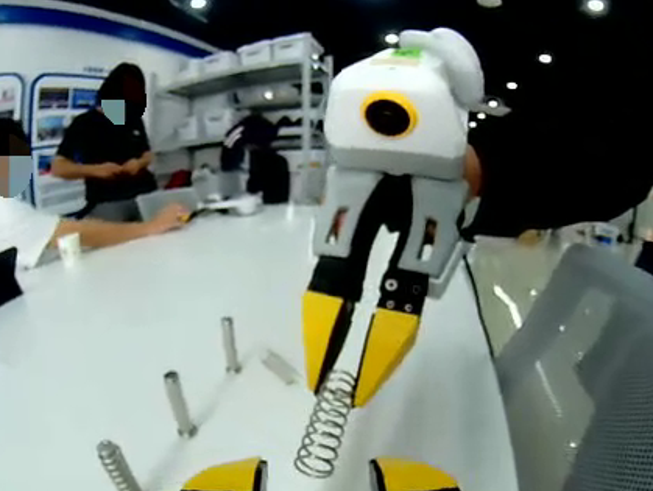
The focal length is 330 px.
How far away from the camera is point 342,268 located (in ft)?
0.544

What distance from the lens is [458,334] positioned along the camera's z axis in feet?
1.264

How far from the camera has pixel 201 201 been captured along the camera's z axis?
5.039 ft

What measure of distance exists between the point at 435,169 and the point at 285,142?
8.552ft

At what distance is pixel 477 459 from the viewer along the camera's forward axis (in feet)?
0.626

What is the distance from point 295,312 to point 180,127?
2905mm

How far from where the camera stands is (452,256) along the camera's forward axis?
15.8 cm

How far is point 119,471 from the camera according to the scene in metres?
0.130

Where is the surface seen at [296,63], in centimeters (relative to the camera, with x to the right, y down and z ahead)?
(-20.2, -139.1, 221.9)

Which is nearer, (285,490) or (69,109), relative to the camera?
(285,490)

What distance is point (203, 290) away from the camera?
0.528 m

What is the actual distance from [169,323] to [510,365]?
0.428 meters

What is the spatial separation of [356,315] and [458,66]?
35.1 cm

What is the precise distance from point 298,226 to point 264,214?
0.382 meters

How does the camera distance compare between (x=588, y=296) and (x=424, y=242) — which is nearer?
(x=424, y=242)

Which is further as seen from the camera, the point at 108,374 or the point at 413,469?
the point at 108,374

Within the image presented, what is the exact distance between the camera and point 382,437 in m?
0.221

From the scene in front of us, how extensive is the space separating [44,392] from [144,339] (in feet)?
0.501

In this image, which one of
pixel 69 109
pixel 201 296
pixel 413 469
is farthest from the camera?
pixel 69 109

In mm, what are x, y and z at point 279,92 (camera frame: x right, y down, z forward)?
(-491, -1718, 3379)

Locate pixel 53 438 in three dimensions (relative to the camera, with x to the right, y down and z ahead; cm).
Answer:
(-24.0, 15.5, 17.6)

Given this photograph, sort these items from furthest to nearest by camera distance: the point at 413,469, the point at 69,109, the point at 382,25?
the point at 382,25, the point at 69,109, the point at 413,469

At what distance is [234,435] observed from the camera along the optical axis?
21.9 centimetres
